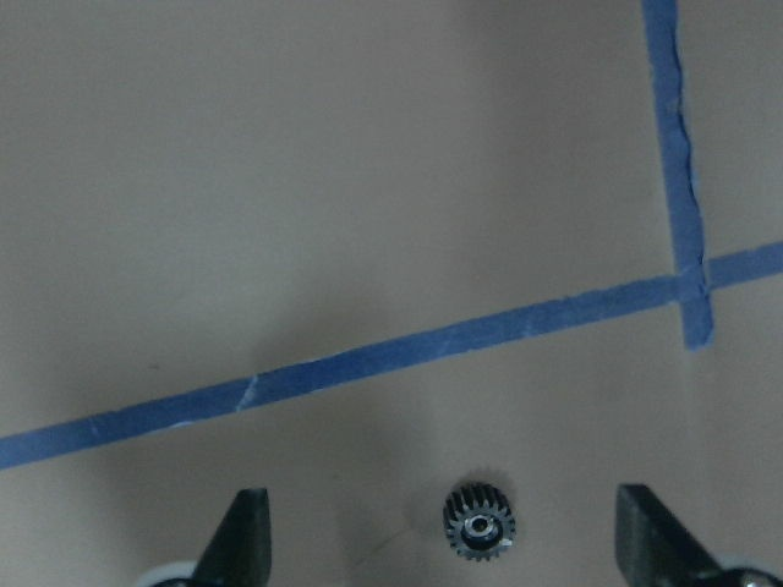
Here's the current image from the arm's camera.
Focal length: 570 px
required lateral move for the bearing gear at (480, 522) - Right
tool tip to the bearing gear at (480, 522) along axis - 0.9 inches
